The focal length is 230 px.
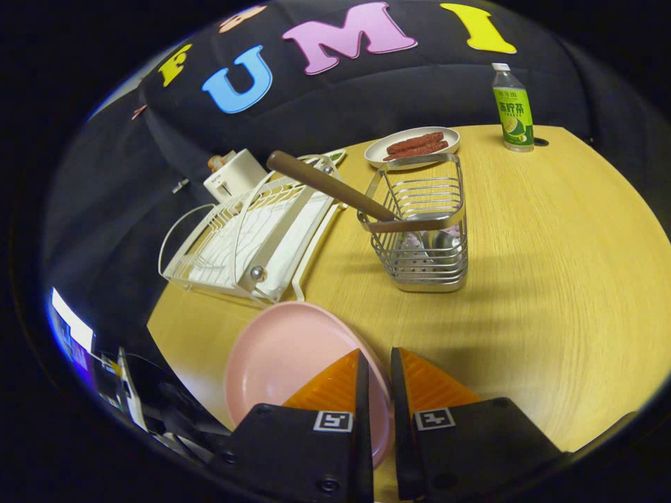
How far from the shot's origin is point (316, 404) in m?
0.078

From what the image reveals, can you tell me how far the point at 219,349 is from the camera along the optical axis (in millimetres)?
283

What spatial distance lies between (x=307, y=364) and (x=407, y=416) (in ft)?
0.469

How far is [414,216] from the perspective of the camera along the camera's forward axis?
0.236 metres

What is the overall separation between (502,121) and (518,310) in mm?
378

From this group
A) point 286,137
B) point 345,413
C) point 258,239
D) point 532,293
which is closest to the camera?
point 345,413

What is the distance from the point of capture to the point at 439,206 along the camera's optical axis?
0.236 meters

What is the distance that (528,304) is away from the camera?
0.134m

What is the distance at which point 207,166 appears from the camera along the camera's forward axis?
2.992ft

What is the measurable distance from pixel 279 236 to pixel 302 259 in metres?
0.058

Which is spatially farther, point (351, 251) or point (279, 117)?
point (279, 117)

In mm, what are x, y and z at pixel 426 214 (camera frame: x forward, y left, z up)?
(235, -98, 48)

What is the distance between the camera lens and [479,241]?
204 millimetres

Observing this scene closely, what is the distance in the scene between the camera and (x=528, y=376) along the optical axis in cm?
9.5

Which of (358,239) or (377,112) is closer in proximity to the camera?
(358,239)

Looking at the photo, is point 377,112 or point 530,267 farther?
point 377,112

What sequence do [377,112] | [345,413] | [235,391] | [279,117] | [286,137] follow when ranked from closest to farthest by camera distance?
[345,413] < [235,391] < [377,112] < [279,117] < [286,137]

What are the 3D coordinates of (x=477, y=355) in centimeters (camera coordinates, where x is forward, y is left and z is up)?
(13.1, -10.3, -9.1)

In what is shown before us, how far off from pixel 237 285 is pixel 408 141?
45.6 centimetres

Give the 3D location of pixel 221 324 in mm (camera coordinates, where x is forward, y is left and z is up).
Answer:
(320, 189, -129)

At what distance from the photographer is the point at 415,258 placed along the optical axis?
6.71 inches

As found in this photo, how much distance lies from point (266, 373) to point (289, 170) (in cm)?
21.8

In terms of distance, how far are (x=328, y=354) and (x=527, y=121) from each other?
48.4 centimetres
